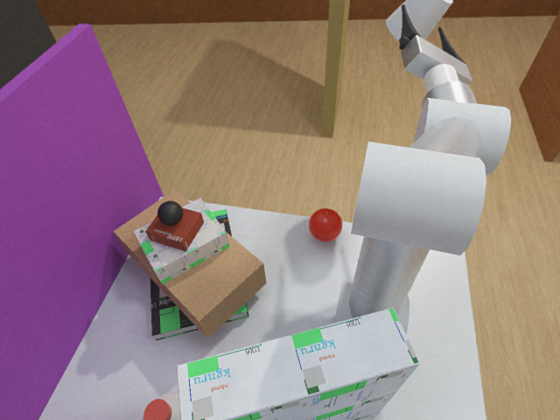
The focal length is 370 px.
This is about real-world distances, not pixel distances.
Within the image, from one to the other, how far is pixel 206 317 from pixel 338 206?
1332 mm

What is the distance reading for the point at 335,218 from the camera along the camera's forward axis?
0.730m

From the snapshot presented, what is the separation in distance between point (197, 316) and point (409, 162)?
41.3cm

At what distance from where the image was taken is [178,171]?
2.040 metres

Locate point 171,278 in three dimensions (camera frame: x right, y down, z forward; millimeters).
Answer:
(-181, 115, 614)

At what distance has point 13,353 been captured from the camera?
51.1 centimetres

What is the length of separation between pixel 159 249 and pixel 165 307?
0.128 meters

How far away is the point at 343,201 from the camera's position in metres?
1.852

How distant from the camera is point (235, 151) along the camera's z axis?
83.60 inches

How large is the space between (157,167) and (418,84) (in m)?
1.795

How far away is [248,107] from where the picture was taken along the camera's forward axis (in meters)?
2.397

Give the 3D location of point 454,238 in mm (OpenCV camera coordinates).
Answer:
(141, 23, 297)

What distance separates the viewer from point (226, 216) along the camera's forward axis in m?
0.792

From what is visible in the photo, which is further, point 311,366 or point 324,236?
point 324,236

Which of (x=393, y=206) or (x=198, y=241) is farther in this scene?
(x=198, y=241)

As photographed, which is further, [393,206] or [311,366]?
[311,366]

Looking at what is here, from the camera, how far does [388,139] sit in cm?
214.0
